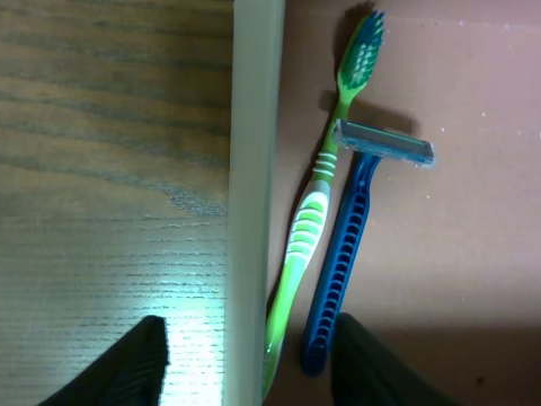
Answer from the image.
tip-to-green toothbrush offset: right by 51 millimeters, up by 67 millimeters, forward by 88 millimeters
